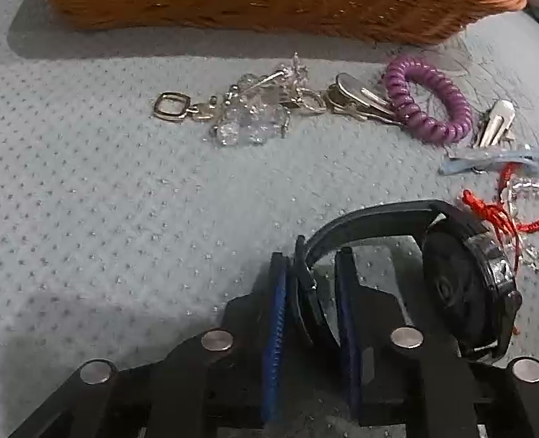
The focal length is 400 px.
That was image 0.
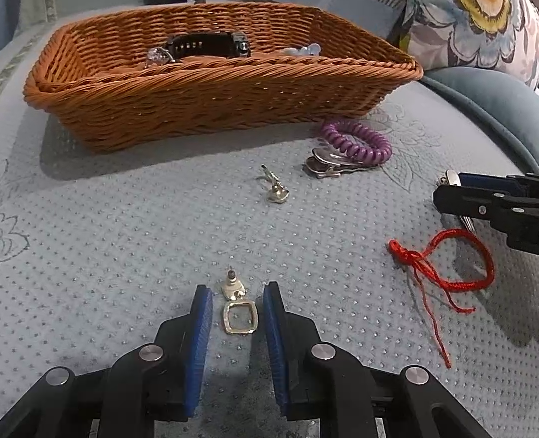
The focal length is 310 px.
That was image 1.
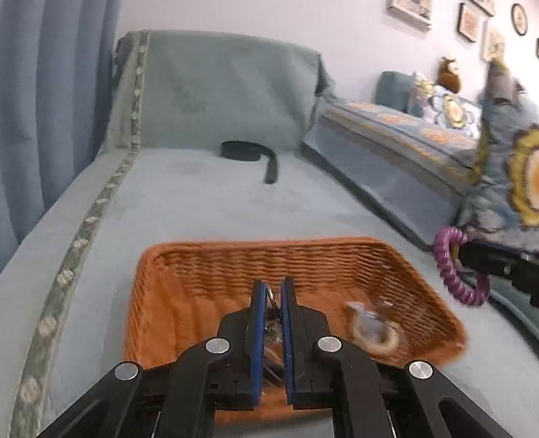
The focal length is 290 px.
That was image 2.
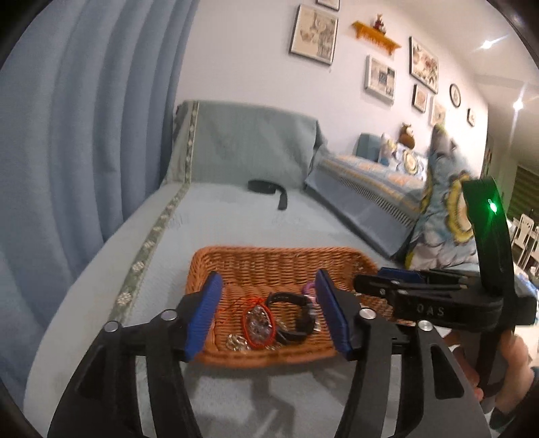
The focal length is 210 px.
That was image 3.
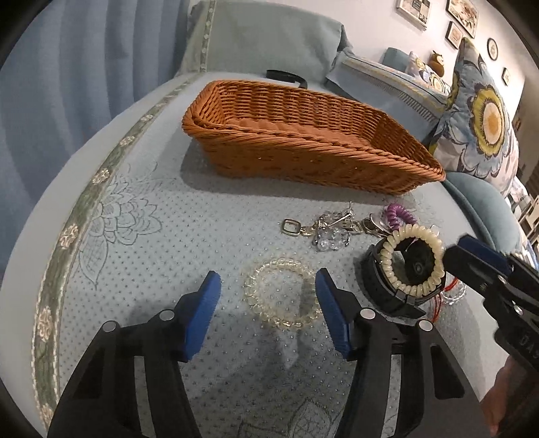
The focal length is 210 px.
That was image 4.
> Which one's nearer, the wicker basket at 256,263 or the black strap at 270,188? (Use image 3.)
The wicker basket
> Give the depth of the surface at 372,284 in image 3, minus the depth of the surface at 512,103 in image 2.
-6.6 inches
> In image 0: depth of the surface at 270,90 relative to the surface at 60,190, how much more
1.4 inches
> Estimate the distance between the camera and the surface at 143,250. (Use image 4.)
5.1 inches
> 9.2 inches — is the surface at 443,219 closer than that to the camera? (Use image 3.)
No
